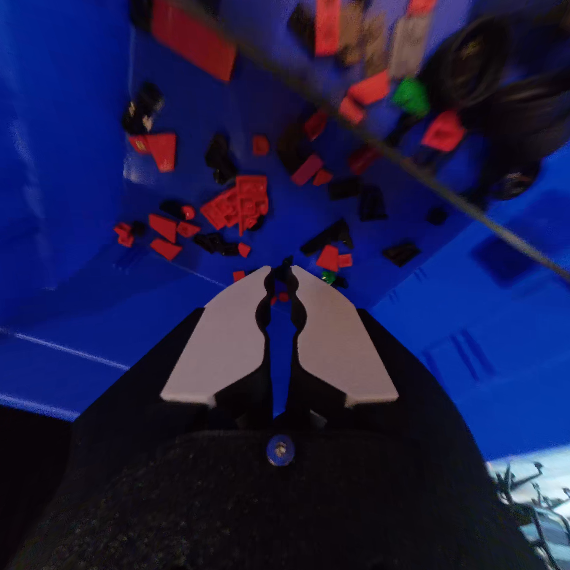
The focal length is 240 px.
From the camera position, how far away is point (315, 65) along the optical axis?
3.84 inches

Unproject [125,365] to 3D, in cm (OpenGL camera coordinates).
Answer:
(-8.2, -4.2, -12.3)

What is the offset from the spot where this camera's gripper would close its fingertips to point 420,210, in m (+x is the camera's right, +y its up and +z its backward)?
(0.077, 0.033, 0.012)

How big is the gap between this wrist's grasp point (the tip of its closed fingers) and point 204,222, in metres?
0.057

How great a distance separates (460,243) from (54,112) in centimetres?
19.2

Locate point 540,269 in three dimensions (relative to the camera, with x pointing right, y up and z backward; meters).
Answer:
(0.106, 0.007, -0.100)

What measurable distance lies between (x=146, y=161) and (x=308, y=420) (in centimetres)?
16.7

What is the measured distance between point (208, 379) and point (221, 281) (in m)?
0.119

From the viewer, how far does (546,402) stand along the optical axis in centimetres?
8.6

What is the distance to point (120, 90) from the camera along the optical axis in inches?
4.08

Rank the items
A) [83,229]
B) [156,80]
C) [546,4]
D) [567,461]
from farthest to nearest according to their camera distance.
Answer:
1. [567,461]
2. [83,229]
3. [156,80]
4. [546,4]

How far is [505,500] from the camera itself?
2.287m

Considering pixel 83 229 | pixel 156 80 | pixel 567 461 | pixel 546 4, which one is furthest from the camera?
pixel 567 461

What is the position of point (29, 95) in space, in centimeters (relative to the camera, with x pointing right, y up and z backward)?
(-8.0, 5.9, -7.5)

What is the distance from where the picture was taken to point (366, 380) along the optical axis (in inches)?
2.70

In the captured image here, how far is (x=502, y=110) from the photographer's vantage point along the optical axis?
0.089 metres

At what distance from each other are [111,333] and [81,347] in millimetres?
13

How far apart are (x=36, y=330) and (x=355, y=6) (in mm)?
190

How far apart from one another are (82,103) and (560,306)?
0.198 meters

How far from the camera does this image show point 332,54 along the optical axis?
0.094 meters

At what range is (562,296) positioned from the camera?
0.299ft

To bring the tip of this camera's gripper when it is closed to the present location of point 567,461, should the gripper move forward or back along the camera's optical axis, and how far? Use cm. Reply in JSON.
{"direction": "forward", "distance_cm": 187.5}

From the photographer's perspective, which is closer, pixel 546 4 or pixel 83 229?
pixel 546 4

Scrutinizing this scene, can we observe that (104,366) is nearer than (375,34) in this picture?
No

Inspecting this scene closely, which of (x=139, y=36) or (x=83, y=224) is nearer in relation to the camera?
(x=139, y=36)

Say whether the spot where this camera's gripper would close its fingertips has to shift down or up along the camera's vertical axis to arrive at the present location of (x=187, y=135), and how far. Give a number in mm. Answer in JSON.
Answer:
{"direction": "up", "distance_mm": 65}

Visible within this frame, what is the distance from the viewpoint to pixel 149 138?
0.117 m
